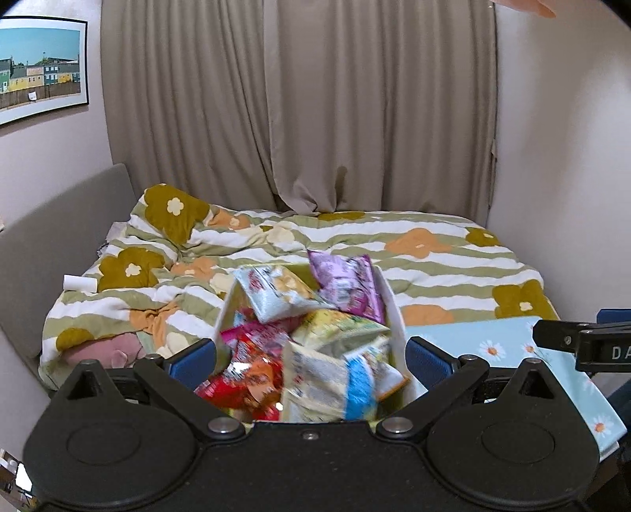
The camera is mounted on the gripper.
Q1. How far is it from the yellow-green bag @ (339, 327) over to the red bag @ (245, 374)? [inches] Digits only.
A1. 4.8

Q2. How far is it from the pale bag @ (276, 294) over to the pink plush toy @ (107, 351)? [inches] Digits only.
A2. 25.7

Q3. How far is it from the white open box @ (391, 305) over to the purple bag @ (347, 282)? [inches] Digits only.
A3. 3.1

Q4. How far is it from point (502, 253) over to the white roll @ (81, 282)? [inches] Digits only.
A4. 64.7

Q5. How far is it from point (512, 219) over to point (214, 131)? [inches] Digits only.
A5. 63.1

